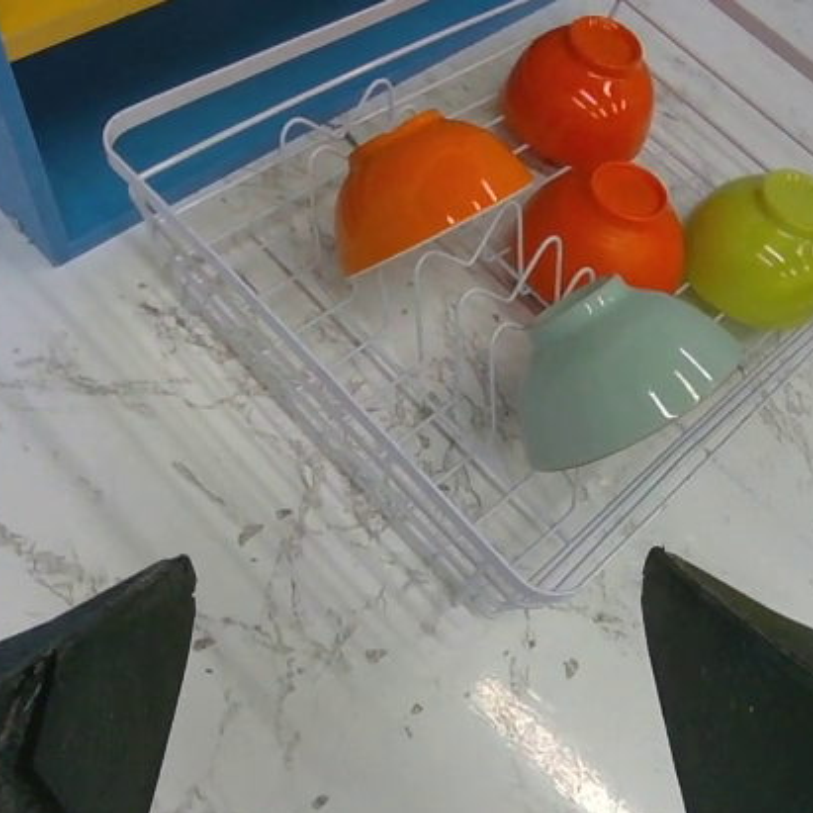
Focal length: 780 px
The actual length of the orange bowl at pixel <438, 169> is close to 0.10 m.
